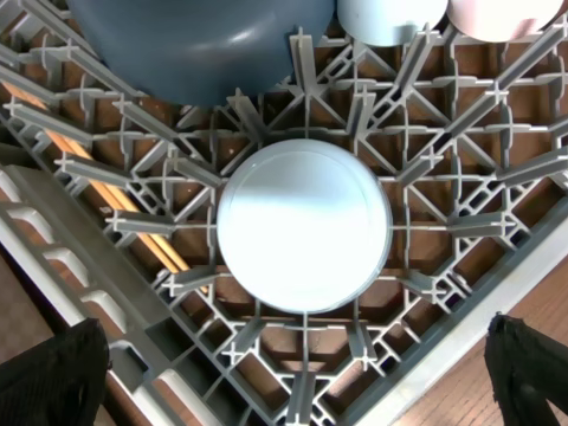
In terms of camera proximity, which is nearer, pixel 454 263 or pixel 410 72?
pixel 410 72

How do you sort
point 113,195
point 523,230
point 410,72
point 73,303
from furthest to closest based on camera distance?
point 113,195 → point 523,230 → point 410,72 → point 73,303

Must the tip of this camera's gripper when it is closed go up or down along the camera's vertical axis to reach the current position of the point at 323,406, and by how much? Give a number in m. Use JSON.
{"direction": "down", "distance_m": 0.110}

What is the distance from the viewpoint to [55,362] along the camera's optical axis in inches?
3.03

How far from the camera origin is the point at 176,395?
9.92 inches

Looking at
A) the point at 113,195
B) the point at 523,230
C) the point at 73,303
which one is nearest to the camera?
the point at 73,303

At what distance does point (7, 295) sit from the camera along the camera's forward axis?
0.338 meters

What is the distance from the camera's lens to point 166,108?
0.316 m

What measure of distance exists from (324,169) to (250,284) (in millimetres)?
80

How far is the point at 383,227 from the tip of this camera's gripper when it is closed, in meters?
0.136

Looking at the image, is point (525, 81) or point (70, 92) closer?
point (525, 81)

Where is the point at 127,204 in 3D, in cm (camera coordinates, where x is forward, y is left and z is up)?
(30.8, 12.5, 0.7)

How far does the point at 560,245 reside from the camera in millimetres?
261

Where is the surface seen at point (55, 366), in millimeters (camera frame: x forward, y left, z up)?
(77, 46, -31)

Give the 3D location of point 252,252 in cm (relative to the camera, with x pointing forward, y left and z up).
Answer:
(22.4, 1.8, -2.3)

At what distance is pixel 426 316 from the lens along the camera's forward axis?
0.293 metres

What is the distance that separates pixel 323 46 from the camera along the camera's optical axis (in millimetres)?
311

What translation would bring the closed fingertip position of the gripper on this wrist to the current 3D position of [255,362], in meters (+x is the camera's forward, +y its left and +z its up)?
(0.207, 0.024, -0.083)

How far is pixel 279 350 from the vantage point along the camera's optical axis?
1.005 feet

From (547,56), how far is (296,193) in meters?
0.232

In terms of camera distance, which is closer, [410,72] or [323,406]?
[410,72]

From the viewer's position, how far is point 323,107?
0.987ft

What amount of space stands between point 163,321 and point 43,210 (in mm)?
119

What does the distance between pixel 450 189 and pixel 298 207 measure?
0.141 m

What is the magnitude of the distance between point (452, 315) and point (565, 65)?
0.694ft

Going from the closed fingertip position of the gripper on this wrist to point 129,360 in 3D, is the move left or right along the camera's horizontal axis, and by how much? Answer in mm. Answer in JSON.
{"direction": "left", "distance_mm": 96}

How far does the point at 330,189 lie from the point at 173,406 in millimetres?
172
